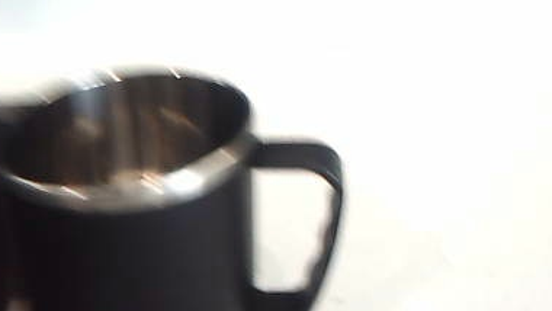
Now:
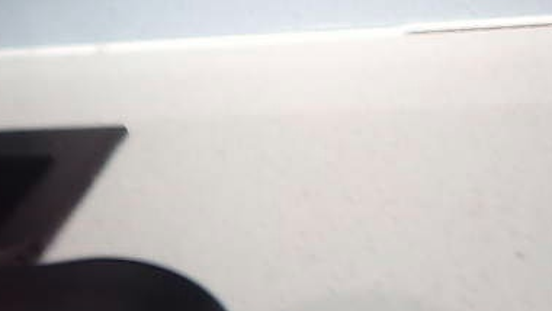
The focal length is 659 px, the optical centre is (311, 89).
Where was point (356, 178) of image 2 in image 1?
[316, 132]
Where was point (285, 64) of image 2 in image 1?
[247, 59]
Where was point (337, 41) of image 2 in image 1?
[281, 44]
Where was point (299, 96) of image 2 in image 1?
[265, 81]
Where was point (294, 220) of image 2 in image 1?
hidden
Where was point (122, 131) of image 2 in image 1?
hidden
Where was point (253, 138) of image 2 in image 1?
hidden
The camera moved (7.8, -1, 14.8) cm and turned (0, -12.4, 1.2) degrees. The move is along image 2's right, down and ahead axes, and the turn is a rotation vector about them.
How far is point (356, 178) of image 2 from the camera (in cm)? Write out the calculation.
Same point in image 1: (316, 132)
Lens distortion: small
Corrected for the turn = (316, 132) rotated by (0, 12.4, -1.2) degrees = (462, 131)
Shift in x = 462 − 356 = 106 px
Pixels from centre = 462 − 311 = 151 px
Depth = (focal length × move right − pixels from centre × move ahead) / shift = (659 × 7.8 − 151 × 14.8) / 106 = (5140.2 − 2234.8) / 106 = 2905.4 / 106 = 27.4 cm
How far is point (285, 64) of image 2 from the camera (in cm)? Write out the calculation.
Same point in image 1: (247, 59)
Lens distortion: small
Corrected for the turn = (247, 59) rotated by (0, 12.4, -1.2) degrees = (390, 59)
Shift in x = 390 − 285 = 105 px
Pixels from centre = 390 − 311 = 79 px
Depth = (focal length × move right − pixels from centre × move ahead) / shift = (659 × 7.8 − 79 × 14.8) / 105 = (5140.2 − 1169.2) / 105 = 3971 / 105 = 37.8 cm
